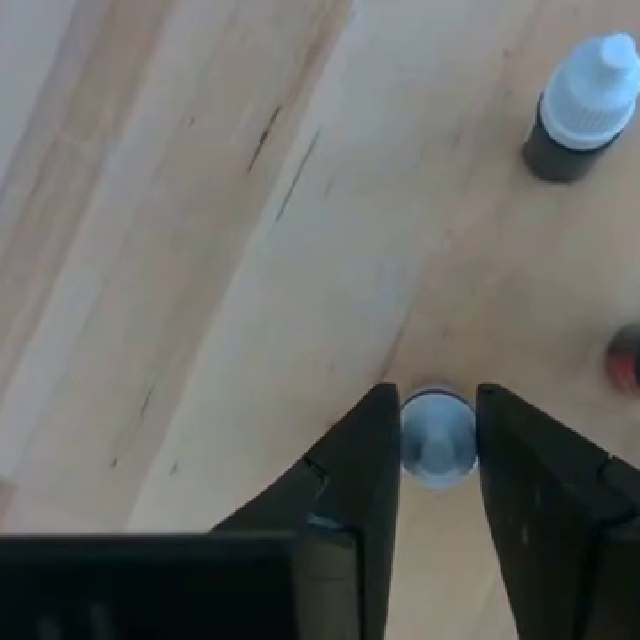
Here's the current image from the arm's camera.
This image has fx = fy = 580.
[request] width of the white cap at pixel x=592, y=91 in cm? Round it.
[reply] Approx. 2 centimetres.
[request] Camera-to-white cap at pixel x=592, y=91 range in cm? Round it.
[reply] Approx. 10 centimetres.
